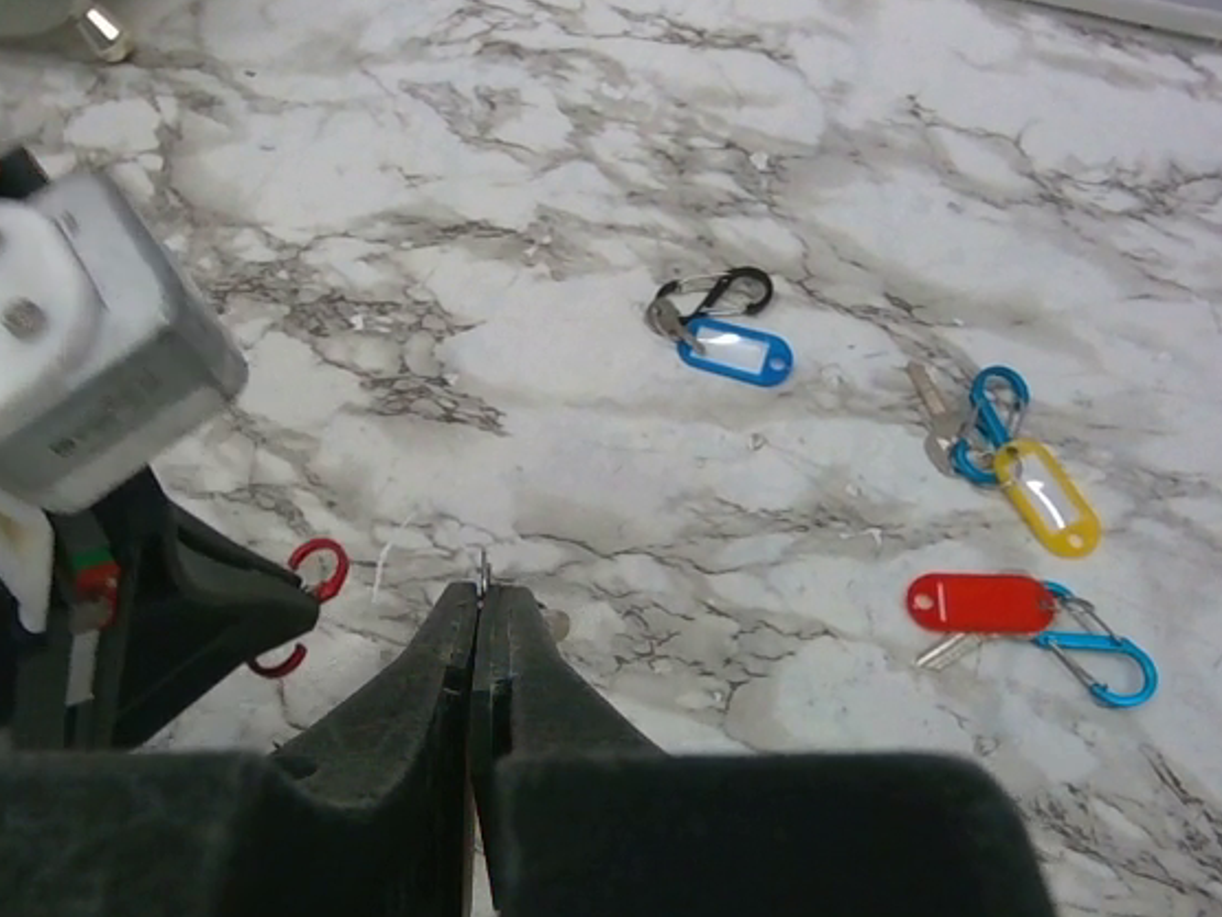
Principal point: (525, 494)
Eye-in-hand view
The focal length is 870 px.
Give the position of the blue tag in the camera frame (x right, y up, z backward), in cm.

9.5, 5.7, -36.2

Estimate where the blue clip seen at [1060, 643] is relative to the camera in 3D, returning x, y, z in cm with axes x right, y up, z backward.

18.9, -5.2, -30.2

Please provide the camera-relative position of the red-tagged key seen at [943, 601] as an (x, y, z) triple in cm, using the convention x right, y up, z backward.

15.2, -3.9, -31.2

